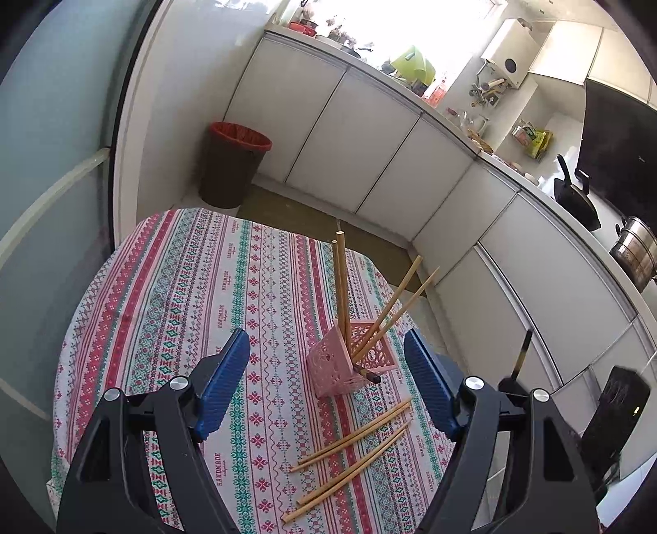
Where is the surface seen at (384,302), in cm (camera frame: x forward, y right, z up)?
(56.8, 12.8, -7.6)

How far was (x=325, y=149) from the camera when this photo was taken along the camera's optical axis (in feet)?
3.500

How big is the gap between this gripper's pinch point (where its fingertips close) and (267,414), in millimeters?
215

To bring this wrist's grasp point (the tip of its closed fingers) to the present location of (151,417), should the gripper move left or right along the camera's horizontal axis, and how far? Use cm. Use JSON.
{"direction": "left", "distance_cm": 6.0}

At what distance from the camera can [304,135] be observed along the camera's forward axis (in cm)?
101.6

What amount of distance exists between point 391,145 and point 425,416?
1.089 meters

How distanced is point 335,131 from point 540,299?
106.2 cm

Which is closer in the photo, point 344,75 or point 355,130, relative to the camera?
point 344,75

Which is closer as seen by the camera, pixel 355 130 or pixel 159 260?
pixel 159 260

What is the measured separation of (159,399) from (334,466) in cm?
28.9

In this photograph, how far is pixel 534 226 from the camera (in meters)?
0.723

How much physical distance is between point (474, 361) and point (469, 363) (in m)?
0.020

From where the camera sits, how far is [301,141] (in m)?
1.034

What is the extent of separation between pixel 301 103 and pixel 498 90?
4.766ft

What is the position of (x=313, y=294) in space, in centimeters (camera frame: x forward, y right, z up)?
(46.7, -2.7, -4.7)

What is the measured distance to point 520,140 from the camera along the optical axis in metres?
1.119

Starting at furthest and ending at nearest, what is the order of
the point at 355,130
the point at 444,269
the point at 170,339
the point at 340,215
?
1. the point at 340,215
2. the point at 444,269
3. the point at 355,130
4. the point at 170,339

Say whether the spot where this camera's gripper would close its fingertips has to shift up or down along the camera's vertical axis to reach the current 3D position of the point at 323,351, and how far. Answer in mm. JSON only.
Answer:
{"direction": "down", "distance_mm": 73}

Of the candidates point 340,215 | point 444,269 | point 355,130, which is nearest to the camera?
point 355,130

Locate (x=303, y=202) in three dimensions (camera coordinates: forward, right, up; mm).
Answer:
(1261, -127, 338)

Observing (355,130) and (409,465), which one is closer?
(409,465)

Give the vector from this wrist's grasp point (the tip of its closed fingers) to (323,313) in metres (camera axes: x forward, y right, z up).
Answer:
(0.316, -0.008, -0.044)

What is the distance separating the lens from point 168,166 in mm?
592

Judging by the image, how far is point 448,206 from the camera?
122.2 centimetres

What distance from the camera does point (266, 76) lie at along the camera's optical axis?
2.662 ft

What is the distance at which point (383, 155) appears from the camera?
3.592 feet

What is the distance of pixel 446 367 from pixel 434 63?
1925 mm
